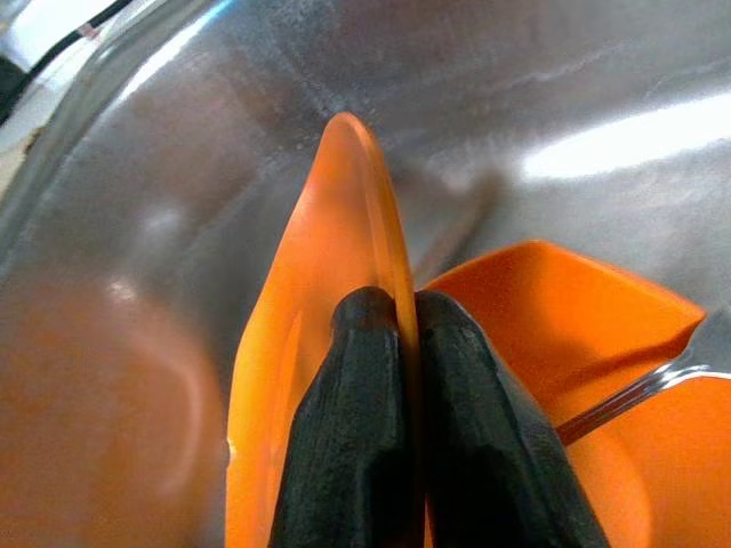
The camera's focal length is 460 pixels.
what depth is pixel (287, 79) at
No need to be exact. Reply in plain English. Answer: In camera coordinates, pixel (287, 79) has a depth of 27 cm.
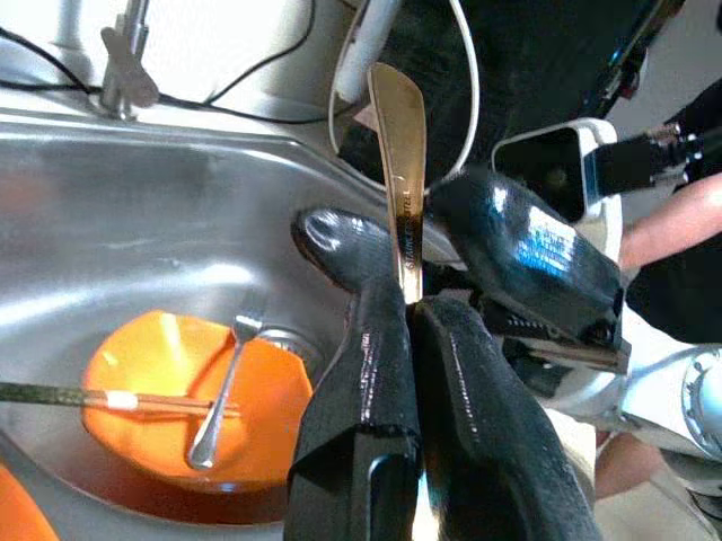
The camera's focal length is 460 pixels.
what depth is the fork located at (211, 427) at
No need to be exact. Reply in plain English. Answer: In camera coordinates, the fork located at (211, 427) has a depth of 39 cm.
